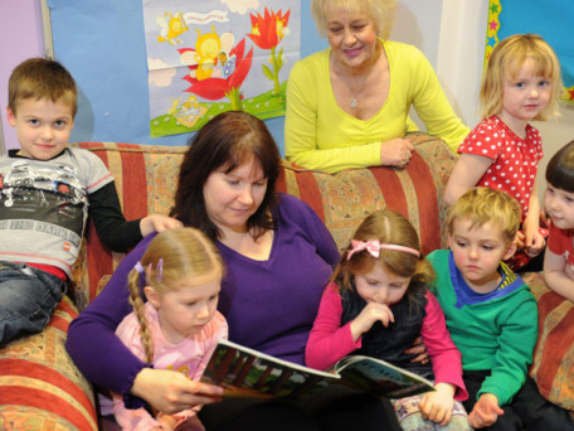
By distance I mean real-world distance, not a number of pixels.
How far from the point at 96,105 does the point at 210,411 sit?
1143 millimetres

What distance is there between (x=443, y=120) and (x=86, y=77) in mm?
1221

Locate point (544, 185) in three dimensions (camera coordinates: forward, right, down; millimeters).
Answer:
(2733, 1034, -119)

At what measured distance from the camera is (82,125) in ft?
7.45

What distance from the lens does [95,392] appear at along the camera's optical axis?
5.43ft

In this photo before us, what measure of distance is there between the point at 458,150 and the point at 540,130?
81cm

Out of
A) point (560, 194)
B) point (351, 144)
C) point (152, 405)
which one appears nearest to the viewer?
point (152, 405)

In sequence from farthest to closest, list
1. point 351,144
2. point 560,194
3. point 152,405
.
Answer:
point 351,144, point 560,194, point 152,405

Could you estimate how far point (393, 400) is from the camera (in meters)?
1.73

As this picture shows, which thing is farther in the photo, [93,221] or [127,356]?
[93,221]

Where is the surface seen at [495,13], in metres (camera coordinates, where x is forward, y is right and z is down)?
(2.79, 0.85, -0.83)

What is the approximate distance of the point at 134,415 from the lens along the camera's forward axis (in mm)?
1541

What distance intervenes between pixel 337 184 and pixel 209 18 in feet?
2.59

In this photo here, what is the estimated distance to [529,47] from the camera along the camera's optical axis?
1.98 meters

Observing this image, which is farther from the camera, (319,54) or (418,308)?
(319,54)

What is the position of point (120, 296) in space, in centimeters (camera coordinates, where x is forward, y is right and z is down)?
(159, -38, 18)

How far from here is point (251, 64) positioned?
2.60 m

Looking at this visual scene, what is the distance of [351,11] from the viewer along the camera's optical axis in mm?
2157

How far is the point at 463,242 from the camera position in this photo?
1768 millimetres

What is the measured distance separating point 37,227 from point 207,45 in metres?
0.98

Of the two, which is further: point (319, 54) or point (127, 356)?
point (319, 54)

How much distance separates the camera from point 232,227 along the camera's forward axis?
5.66 feet

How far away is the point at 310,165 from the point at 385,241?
2.34 ft
